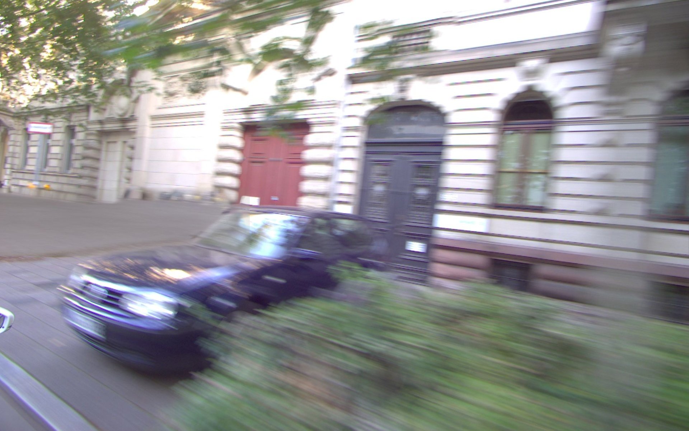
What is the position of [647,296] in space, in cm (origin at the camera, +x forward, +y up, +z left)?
(158, -31, -135)

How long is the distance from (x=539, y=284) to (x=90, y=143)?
1725 cm

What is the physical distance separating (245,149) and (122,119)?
291 inches

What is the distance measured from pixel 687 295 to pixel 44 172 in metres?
24.5

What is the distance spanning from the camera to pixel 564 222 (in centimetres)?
647

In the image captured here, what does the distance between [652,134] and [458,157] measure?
6.02 metres

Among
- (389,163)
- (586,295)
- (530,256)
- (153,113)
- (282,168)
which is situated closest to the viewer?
(586,295)

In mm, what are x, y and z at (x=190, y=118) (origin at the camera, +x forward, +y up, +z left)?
(11912, 3449, 5243)

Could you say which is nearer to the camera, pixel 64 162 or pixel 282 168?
pixel 282 168

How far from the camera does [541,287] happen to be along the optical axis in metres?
6.51

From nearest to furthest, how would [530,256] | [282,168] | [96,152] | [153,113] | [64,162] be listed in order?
[530,256]
[282,168]
[153,113]
[96,152]
[64,162]

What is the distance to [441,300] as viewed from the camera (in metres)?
6.64

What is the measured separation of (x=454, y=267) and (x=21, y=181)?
22.7 metres

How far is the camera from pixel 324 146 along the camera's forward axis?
9098 mm

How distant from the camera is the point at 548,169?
7079 millimetres

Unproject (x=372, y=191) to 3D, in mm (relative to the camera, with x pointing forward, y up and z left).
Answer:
(10023, 904, -743)

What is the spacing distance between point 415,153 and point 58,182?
1719cm

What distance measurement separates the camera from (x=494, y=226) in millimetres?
7103

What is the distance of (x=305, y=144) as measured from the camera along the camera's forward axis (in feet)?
32.5

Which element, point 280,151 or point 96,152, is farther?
point 96,152

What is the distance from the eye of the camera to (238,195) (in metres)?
11.1

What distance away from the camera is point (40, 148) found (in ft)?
58.9

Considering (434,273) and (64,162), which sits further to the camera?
(64,162)
